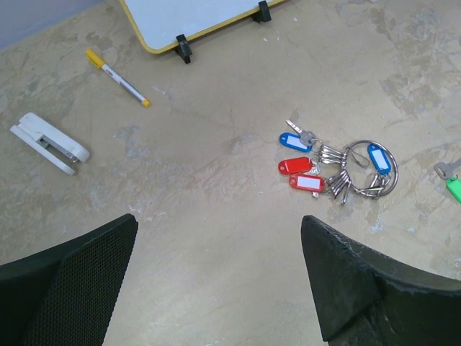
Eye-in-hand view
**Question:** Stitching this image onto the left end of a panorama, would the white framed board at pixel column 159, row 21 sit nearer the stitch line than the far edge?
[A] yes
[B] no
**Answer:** [B]

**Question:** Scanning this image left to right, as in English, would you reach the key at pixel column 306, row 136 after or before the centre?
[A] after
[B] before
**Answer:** [A]

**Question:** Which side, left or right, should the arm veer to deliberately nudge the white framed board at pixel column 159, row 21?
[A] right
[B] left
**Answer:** [B]

